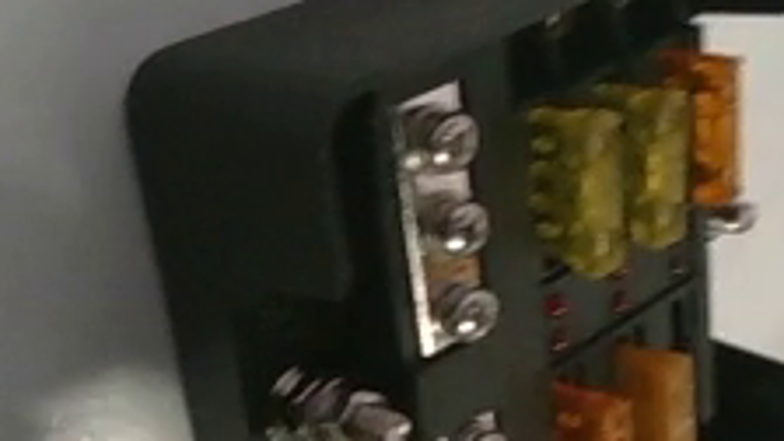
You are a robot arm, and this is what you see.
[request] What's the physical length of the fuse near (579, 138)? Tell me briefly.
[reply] I'd guess 18 mm.
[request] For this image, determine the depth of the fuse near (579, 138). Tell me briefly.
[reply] I'd say 151 mm.
